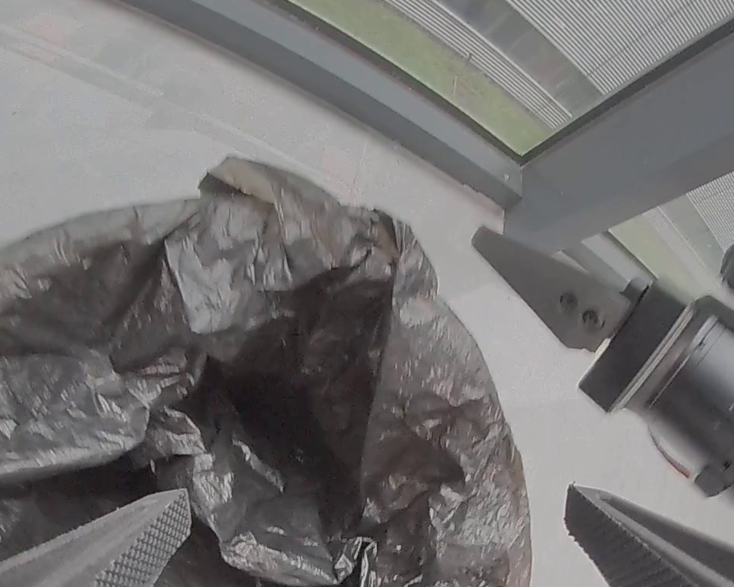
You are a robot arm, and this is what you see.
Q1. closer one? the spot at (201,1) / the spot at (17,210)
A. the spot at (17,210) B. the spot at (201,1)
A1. A.

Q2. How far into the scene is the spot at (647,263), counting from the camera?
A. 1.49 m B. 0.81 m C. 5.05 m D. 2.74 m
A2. B.

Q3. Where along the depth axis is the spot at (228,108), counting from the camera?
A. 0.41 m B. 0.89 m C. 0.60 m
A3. A.

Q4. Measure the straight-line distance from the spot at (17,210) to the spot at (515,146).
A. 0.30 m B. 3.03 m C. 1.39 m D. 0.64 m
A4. D.

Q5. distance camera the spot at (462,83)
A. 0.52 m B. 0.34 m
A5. A.

